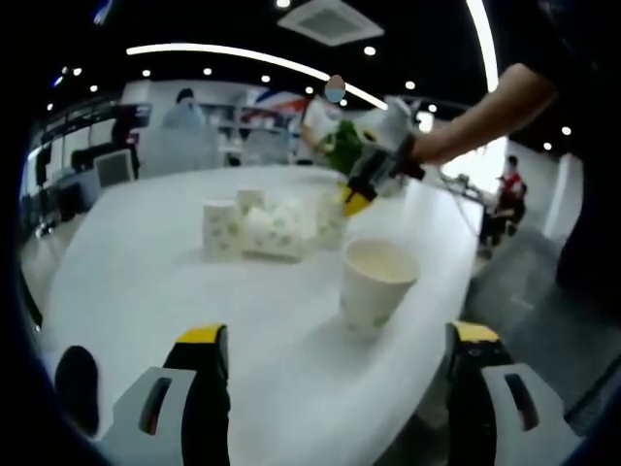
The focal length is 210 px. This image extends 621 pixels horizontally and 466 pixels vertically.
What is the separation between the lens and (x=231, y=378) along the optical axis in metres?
0.132

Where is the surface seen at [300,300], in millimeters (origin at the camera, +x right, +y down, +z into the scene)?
(-36, 75, 240)

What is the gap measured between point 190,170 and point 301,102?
17.616 feet

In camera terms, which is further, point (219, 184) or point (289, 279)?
point (219, 184)

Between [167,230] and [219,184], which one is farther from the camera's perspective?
[219,184]

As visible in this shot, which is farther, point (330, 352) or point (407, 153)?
point (407, 153)

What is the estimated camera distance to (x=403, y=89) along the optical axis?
3.789m

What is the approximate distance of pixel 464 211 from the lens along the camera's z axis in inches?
39.71

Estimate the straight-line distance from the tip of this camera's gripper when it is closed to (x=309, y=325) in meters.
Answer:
0.096

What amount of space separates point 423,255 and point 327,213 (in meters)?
0.224

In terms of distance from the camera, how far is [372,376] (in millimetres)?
158

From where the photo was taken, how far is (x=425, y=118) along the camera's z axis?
4.231 meters

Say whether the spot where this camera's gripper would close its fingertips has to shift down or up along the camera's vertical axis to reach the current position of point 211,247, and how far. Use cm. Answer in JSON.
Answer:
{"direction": "up", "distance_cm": 3.8}

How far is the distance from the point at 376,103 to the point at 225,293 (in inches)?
231.83

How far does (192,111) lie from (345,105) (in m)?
4.809

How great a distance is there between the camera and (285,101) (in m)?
4.690

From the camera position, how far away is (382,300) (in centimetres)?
16.1

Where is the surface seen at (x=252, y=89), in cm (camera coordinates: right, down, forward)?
(-196.3, -377.4, 399.0)

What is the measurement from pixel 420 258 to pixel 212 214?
379 millimetres

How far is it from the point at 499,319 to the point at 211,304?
0.396 meters

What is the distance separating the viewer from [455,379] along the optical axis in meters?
0.061

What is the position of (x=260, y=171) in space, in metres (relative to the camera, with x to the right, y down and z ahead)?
(-0.375, -0.362, 1.033)

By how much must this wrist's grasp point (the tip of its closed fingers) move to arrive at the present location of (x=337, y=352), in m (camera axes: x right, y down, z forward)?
(0.010, 0.061, 0.056)

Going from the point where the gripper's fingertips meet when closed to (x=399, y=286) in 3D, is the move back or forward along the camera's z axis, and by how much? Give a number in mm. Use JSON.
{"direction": "forward", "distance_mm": 30}

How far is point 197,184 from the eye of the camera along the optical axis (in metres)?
0.656

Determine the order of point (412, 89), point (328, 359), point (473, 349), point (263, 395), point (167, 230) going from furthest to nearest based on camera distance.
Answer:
1. point (412, 89)
2. point (167, 230)
3. point (328, 359)
4. point (263, 395)
5. point (473, 349)

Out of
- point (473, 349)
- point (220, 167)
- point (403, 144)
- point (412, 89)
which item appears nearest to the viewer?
point (473, 349)
